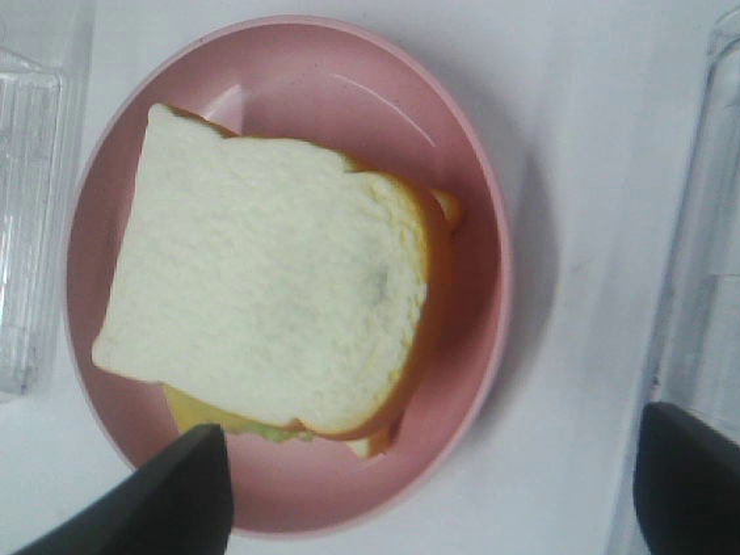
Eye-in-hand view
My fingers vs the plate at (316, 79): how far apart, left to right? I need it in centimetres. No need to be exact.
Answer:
left by 4 cm
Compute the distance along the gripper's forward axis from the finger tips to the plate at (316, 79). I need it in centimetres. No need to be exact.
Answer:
19 cm
